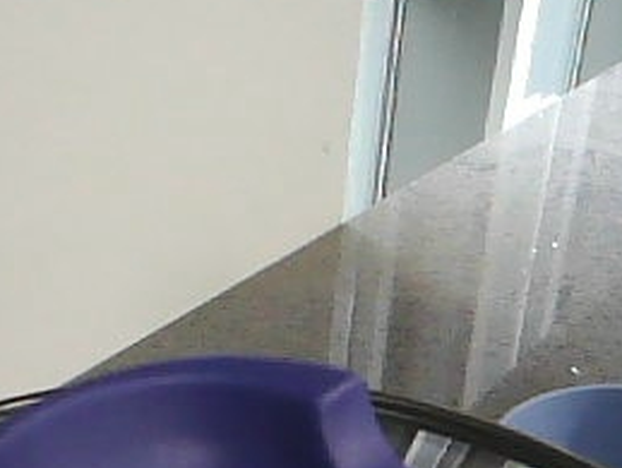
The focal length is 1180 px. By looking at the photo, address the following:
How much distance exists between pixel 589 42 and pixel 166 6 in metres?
1.825

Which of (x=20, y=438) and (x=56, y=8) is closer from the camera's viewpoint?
(x=20, y=438)

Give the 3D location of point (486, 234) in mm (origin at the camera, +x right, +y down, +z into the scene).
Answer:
(125, 0, 858)

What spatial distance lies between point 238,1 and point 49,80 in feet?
0.500

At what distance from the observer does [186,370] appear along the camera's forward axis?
127mm

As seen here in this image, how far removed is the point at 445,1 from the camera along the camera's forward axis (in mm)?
1594

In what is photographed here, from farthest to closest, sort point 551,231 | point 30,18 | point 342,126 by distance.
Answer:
point 551,231 → point 342,126 → point 30,18

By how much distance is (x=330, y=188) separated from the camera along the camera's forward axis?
817 mm

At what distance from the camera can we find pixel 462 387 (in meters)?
0.661

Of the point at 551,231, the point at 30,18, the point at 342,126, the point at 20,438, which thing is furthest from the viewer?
the point at 551,231

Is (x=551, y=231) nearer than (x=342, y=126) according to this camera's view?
No

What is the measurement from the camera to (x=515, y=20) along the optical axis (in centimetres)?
160.3

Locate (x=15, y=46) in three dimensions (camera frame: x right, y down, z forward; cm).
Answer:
(-13.3, -8.4, 52.9)

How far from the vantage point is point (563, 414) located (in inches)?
17.47

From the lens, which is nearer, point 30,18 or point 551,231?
point 30,18

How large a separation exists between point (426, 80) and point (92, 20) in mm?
1110

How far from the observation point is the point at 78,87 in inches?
22.50

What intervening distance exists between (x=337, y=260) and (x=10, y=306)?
0.921 feet

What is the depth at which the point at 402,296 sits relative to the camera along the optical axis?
0.758 meters

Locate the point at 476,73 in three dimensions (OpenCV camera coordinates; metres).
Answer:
(0.222, -0.216, 1.610)

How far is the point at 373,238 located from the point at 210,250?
161 millimetres

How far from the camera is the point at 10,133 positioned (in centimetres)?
54.0
